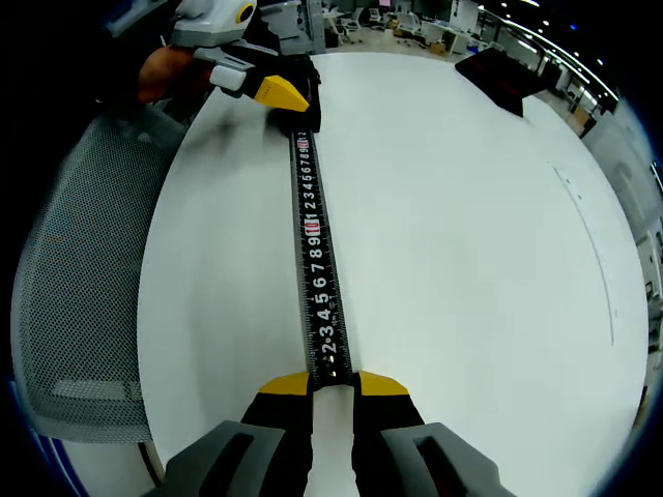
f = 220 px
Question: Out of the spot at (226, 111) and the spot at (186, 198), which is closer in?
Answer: The spot at (186, 198)

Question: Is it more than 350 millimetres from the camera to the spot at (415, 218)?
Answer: No

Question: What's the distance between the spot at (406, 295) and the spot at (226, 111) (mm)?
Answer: 342 millimetres

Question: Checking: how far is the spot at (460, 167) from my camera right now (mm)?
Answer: 175 millimetres

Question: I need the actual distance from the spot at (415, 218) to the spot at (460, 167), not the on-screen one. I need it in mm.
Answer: 88 millimetres

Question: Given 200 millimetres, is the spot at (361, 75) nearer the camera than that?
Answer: No

